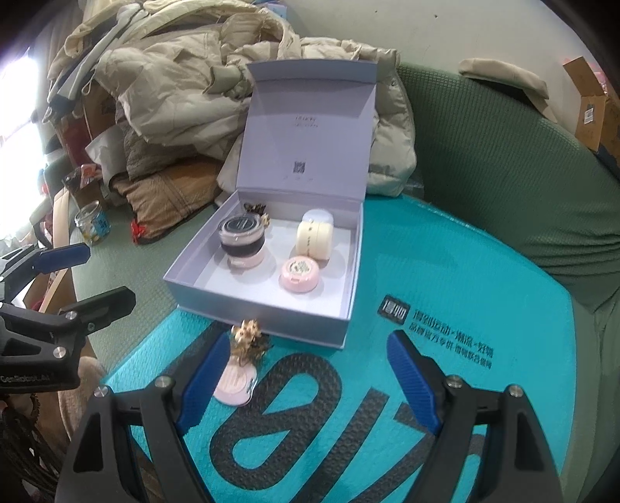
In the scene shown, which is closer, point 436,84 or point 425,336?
point 425,336

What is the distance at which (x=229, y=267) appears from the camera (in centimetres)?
33.7

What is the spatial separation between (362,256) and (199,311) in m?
0.246

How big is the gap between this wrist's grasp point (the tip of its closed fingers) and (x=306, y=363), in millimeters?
135

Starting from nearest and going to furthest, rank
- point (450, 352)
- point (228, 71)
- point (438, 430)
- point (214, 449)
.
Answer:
1. point (438, 430)
2. point (214, 449)
3. point (450, 352)
4. point (228, 71)

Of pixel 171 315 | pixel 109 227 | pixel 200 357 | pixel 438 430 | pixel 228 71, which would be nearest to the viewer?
pixel 438 430

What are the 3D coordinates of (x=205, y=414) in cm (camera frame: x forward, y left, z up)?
(19.7, 10.5, -15.3)

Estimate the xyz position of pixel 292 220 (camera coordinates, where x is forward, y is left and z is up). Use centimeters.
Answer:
(41.1, 2.7, 8.3)

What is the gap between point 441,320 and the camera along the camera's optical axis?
0.279 meters

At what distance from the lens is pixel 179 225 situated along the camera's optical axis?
424mm

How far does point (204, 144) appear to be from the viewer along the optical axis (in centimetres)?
38.9

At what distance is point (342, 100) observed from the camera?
32.5 cm

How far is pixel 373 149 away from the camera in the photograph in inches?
17.03

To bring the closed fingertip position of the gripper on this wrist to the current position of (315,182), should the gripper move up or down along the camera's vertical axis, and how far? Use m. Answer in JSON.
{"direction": "up", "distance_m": 0.174}

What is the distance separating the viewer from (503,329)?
0.259 metres

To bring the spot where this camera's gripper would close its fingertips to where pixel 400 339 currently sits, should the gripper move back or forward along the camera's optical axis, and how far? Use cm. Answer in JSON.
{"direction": "back", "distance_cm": 2.7}

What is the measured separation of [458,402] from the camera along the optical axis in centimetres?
5.8

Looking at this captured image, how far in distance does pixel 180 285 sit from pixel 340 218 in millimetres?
266

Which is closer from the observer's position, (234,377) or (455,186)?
(234,377)

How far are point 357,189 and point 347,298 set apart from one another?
0.582ft

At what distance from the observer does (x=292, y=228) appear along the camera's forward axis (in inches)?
15.73

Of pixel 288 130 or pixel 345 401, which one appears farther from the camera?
pixel 288 130

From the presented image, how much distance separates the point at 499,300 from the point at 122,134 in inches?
33.99

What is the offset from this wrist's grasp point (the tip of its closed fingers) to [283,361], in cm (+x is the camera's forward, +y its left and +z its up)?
(11.8, 2.8, -6.6)

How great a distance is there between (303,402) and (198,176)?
44.9cm

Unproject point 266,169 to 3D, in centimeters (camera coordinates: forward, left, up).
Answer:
(37.5, 7.0, 16.6)

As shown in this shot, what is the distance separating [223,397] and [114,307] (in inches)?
6.11
